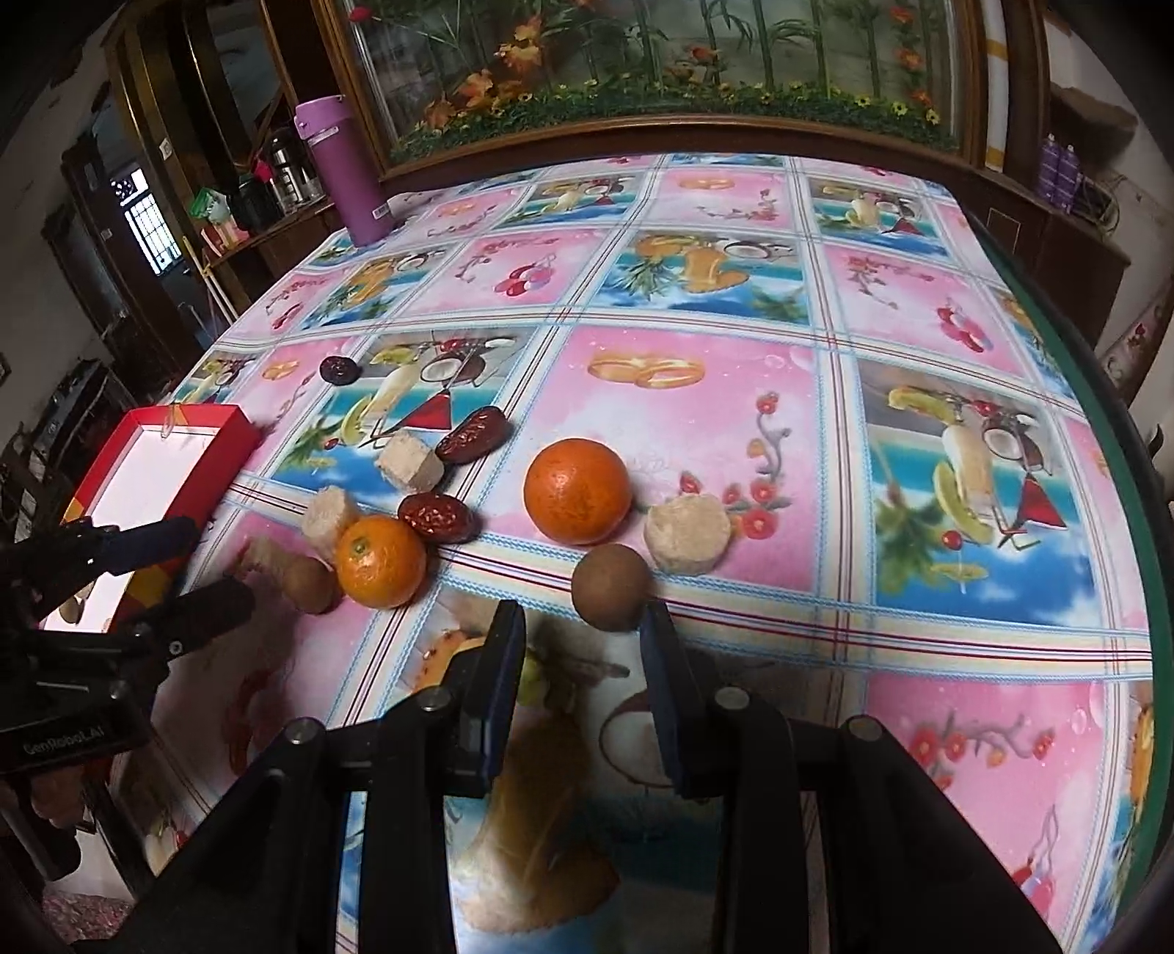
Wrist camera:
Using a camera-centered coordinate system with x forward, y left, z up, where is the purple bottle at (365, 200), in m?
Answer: 0.417, 0.263, 0.360
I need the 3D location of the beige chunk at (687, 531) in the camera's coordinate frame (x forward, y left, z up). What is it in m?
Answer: 0.134, -0.032, -0.011
